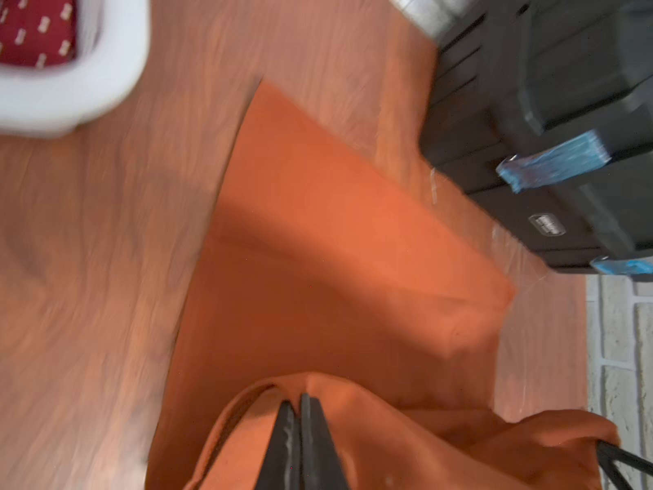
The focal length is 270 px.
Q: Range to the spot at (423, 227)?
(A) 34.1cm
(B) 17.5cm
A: A
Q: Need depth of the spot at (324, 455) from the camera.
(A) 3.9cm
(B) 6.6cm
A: B
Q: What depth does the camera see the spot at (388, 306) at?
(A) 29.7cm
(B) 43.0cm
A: A
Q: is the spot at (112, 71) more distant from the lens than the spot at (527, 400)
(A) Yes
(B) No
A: B
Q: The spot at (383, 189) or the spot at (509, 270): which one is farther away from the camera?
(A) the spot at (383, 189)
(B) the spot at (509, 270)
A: B
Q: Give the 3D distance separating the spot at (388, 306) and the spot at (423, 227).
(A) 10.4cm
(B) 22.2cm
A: A
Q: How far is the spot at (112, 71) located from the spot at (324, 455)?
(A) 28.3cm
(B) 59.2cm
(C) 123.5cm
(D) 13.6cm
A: D
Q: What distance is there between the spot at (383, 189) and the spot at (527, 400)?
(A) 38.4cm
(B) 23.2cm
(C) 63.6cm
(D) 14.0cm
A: A
